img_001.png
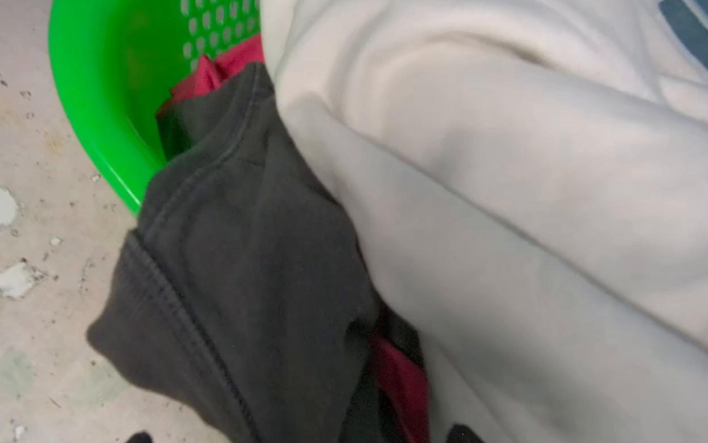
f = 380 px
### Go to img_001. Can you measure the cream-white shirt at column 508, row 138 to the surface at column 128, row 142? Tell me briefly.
That's roughly 10.5 centimetres.

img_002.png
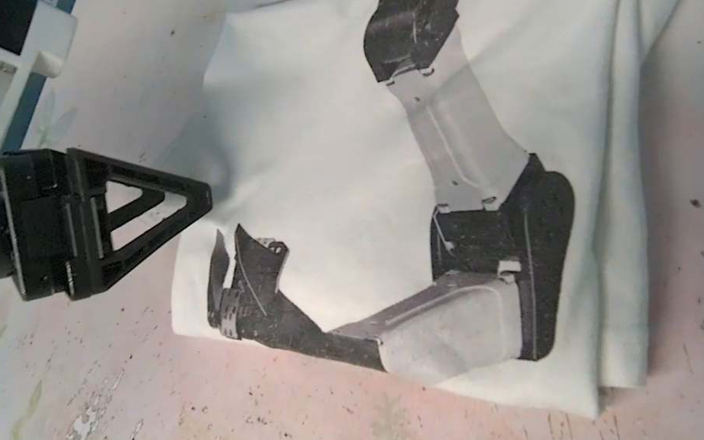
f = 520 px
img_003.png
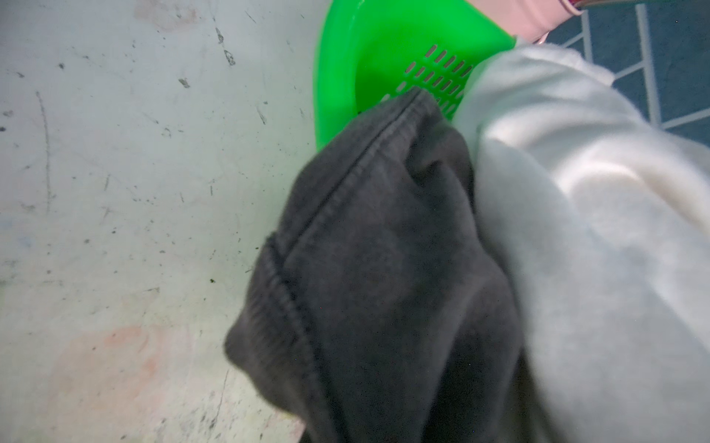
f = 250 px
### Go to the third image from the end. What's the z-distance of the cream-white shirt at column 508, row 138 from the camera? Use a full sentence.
The cream-white shirt at column 508, row 138 sits about 10.8 centimetres away.

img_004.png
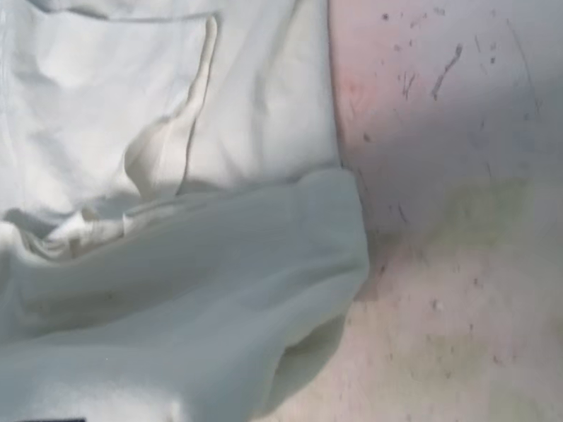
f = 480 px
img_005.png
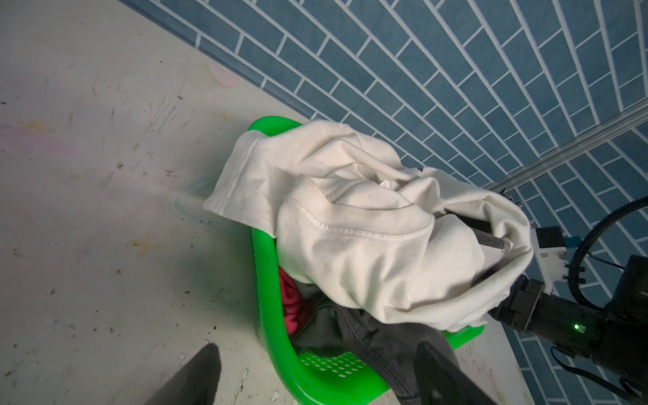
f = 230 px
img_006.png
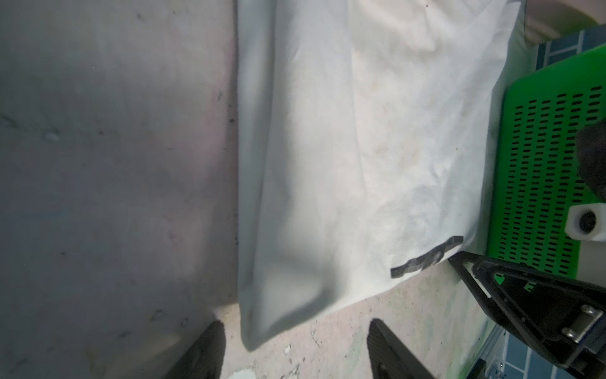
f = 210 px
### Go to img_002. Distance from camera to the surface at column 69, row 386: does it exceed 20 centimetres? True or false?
true

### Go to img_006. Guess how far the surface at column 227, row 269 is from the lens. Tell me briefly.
Its depth is about 9.8 centimetres.

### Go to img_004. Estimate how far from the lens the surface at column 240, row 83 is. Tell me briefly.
Looks like 29.7 centimetres.

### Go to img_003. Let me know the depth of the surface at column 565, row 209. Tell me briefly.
The surface at column 565, row 209 sits about 5.9 centimetres away.

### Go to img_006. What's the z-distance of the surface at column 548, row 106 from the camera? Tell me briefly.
Approximately 27.0 centimetres.

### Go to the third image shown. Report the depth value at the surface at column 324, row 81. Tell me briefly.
It's 7.6 centimetres away.

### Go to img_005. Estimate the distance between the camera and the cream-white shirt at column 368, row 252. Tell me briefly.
Roughly 18.6 centimetres.

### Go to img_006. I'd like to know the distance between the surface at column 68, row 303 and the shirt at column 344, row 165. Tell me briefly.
My estimate is 11.3 centimetres.

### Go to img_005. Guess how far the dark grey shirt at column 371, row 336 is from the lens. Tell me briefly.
Around 19.5 centimetres.

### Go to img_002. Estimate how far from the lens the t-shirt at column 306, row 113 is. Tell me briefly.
32.8 centimetres.

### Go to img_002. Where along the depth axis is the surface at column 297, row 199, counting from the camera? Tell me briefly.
Estimated at 30.8 centimetres.

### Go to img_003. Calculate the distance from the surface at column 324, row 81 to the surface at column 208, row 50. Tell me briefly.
Just about 12.7 centimetres.

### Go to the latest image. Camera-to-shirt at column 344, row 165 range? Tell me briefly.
It's roughly 10.0 centimetres from the lens.

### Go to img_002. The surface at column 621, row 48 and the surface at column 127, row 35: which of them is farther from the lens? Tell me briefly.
The surface at column 127, row 35, it's more distant.

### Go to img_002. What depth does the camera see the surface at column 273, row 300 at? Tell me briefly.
29.8 centimetres from the camera.

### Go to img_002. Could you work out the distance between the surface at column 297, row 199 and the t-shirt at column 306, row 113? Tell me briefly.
About 5.5 centimetres.

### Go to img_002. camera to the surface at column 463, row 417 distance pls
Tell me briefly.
Looks like 23.4 centimetres.

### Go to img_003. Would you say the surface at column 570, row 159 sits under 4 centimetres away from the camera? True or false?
false

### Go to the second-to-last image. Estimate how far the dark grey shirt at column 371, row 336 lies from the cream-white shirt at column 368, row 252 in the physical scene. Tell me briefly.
6.9 centimetres or so.

